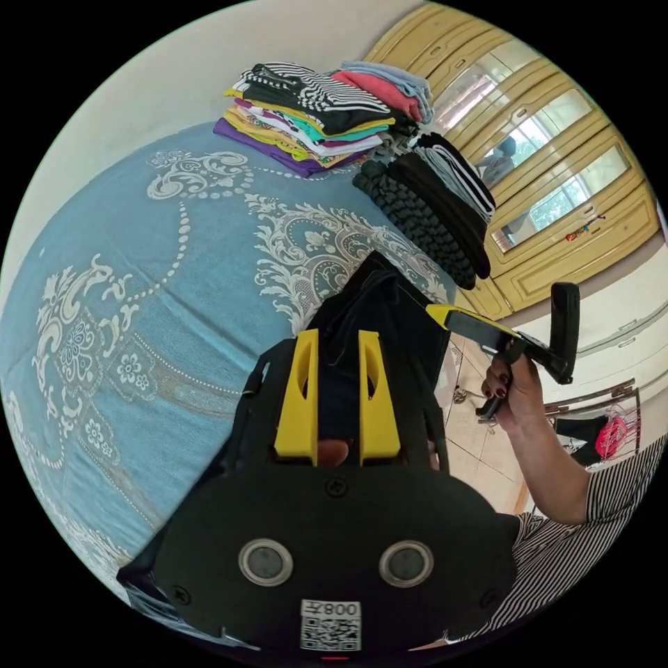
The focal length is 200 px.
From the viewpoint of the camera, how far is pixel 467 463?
1346 millimetres

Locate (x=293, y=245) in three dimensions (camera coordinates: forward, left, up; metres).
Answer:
(0.365, 0.088, 0.192)

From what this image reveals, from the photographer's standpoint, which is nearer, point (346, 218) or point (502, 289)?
point (346, 218)

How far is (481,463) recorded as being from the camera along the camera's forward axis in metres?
1.444

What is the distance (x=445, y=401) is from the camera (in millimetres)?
1370

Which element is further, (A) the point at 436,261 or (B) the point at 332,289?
(A) the point at 436,261

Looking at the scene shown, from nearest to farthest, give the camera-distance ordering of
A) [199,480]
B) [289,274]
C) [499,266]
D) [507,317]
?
[199,480], [289,274], [499,266], [507,317]

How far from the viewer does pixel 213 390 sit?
0.803 feet

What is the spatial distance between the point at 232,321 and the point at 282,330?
0.271ft

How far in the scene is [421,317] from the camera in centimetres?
43.9

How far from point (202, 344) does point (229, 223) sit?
257mm

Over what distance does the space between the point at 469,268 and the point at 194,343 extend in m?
0.722

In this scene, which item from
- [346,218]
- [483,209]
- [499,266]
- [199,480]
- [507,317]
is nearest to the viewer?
[199,480]

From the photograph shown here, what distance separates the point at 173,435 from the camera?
0.658ft

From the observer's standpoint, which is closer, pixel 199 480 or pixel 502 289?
pixel 199 480

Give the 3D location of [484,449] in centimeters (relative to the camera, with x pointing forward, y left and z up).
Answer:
(150.5, -154.7, -114.2)

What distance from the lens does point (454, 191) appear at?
604 millimetres

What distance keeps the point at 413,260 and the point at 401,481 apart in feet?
1.868

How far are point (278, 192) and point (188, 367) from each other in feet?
1.465

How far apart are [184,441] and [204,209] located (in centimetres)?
44.5

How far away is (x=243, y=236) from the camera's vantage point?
32.6 cm

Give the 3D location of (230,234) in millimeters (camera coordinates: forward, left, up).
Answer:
(316, 208, 207)

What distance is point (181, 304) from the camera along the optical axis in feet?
0.829
